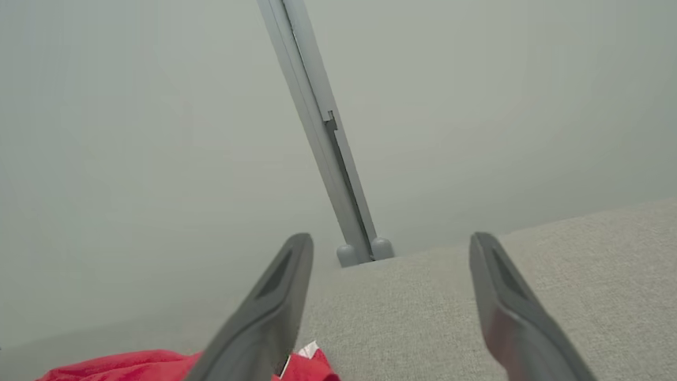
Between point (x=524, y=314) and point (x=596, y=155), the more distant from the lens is point (x=596, y=155).
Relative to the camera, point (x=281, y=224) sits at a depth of 78.4 cm.
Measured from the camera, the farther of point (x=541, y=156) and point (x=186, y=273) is point (x=186, y=273).
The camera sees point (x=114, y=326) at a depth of 50.7 cm.
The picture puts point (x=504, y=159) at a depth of 66.1 cm.
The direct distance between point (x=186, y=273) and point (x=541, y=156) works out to 74.5 cm.
